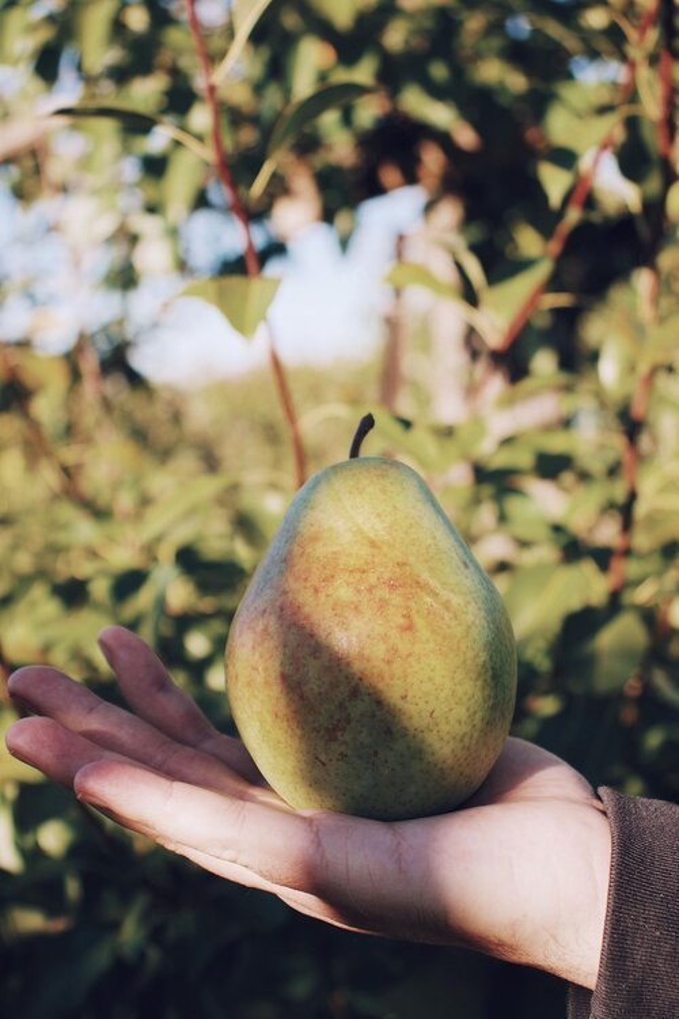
I'm wondering whether the pear at pixel [372, 650] is less wide than 50 mm.
(A) Yes
(B) No
Answer: (B) No
Tell me the distance from the viewpoint to the pear at pixel [372, 650].
(A) 384 mm
(B) 179 mm
Answer: (A) 384 mm
